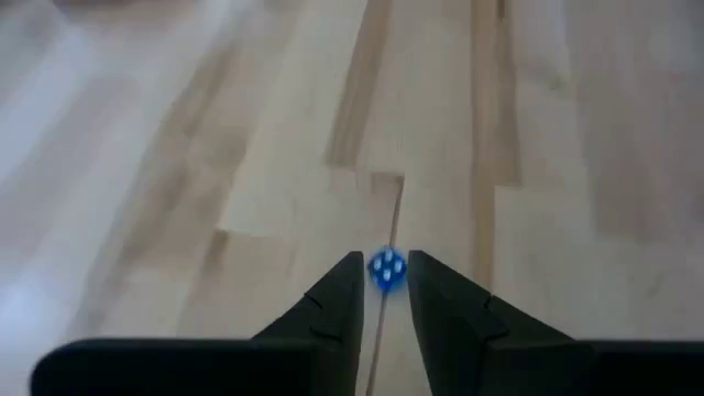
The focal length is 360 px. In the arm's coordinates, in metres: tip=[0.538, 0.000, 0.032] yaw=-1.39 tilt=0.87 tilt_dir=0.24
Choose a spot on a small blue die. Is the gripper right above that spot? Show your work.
Small blue die: pixel (387, 264)
Where the gripper would land: (387, 302)
Offset right in the image ≈ 0.001 m
Offset up in the image ≈ 0.015 m
Image right, in the arm's axes = (cos(yaw), sin(yaw)) = (cos(-1.39), sin(-1.39)) = (0.180, -0.984)
Image up, in the arm's axes = (-sin(yaw), cos(yaw)) = (0.984, 0.180)
Move = offset right × image right + offset up × image up = 0.001 × (0.180, -0.984) + 0.015 × (0.984, 0.180) = (0.015, 0.002) m
Goal = tip + move = (0.538, 0.000) + (0.015, 0.002) = (0.553, 0.002) m
Length of the move = √(0.015² + 0.002²) = 0.015 m
Lined up (within 0.02 m)? 0.015 < 0.02, so yes
